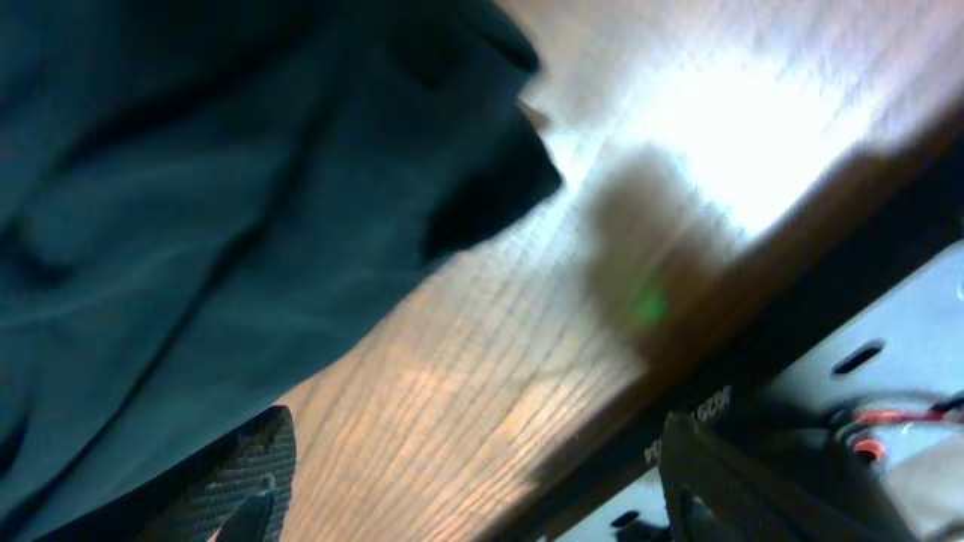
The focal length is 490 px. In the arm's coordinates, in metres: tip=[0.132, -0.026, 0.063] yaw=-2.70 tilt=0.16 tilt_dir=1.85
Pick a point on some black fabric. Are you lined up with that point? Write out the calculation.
Black fabric: pixel (265, 148)
Going straight down, the gripper lands at: (485, 240)
Gap right in the picture ~ -0.066 m
Gap up in the picture ~ 0.030 m
Picture right, in the arm's axes = (cos(yaw), sin(yaw)) = (cos(-2.70), sin(-2.70)) = (-0.904, -0.427)
Picture up, in the arm's axes = (-sin(yaw), cos(yaw)) = (0.427, -0.904)
Move = gap right * picture right + gap up * picture up = -0.066 * (-0.904, -0.427) + 0.030 * (0.427, -0.904) = (0.072, 0.001) m
Goal = tip + move = (0.132, -0.026) + (0.072, 0.001) = (0.204, -0.025) m
Distance to move = sqrt(0.072**2 + 0.001**2) = 0.072 m
Lined up (within 0.02 m)? 0.072 >= 0.02, so no
